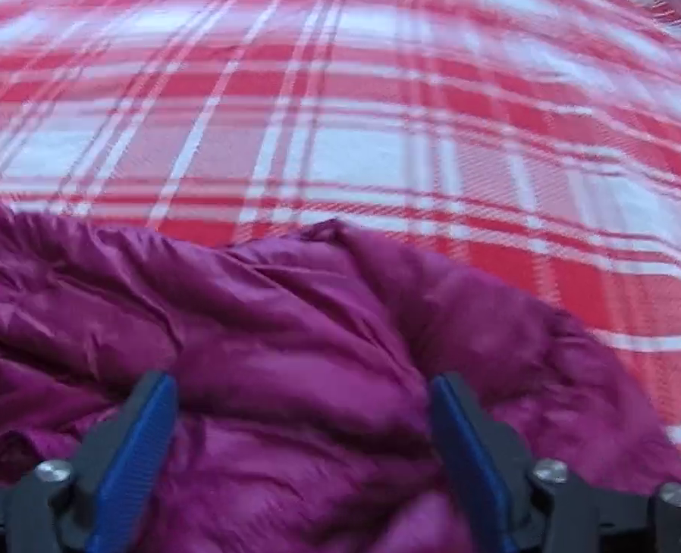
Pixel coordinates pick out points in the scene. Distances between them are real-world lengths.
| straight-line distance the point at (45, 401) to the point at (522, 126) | 10.6 inches |
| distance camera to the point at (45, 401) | 4.6 inches |
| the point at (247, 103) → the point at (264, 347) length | 6.4 inches |
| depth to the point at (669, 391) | 6.0 inches |
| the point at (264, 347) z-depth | 5.1 inches |
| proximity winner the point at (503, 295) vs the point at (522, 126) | the point at (503, 295) |
